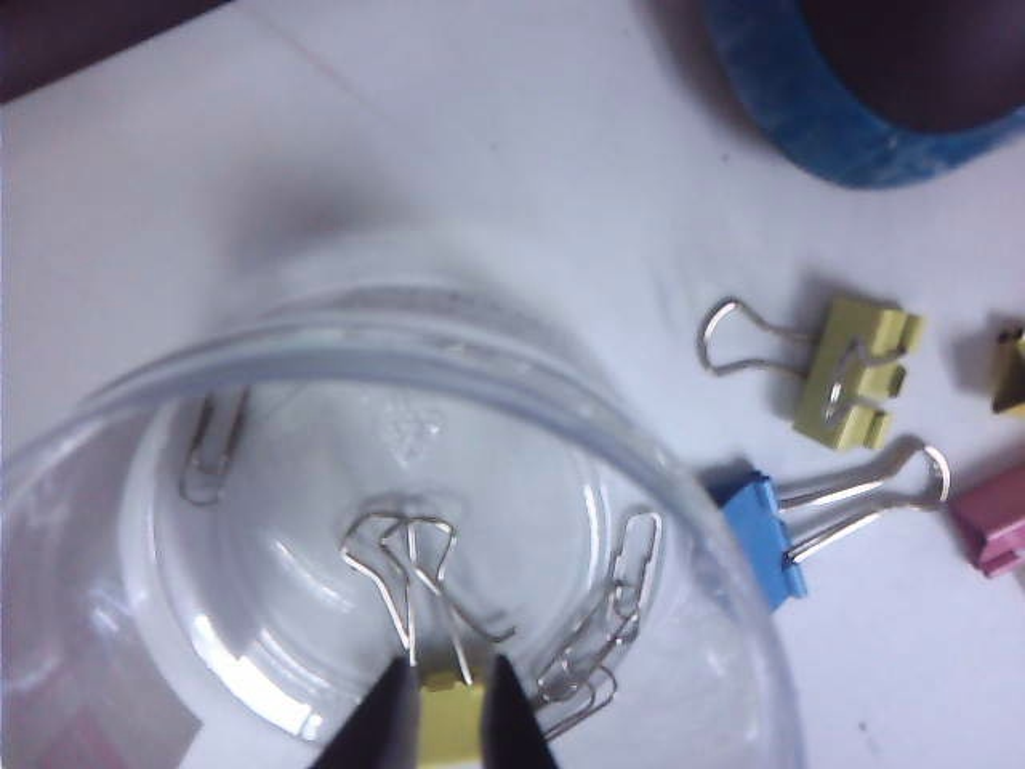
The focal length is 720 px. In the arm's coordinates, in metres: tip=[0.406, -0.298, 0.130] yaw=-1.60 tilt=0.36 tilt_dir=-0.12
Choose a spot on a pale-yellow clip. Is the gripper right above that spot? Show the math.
Pale-yellow clip: pixel (447, 721)
Where the gripper would land: (470, 554)
Error right in the image ≈ -0.003 m
Error up in the image ≈ -0.028 m
Image right, in the arm's axes = (cos(yaw), sin(yaw)) = (cos(-1.60), sin(-1.60)) = (-0.029, -1.000)
Image up, in the arm's axes = (-sin(yaw), cos(yaw)) = (1.000, -0.029)
Move = error right × image right + error up × image up = -0.003 × (-0.029, -1.000) + (-0.028) × (1.000, -0.029) = (-0.028, 0.004) m
Target = tip + move = (0.406, -0.298) + (-0.028, 0.004) = (0.378, -0.294) m
Length of the move = √((-0.028)² + 0.004²) = 0.028 m
Lined up (within 0.02 m)? 0.028 ≥ 0.02, so no
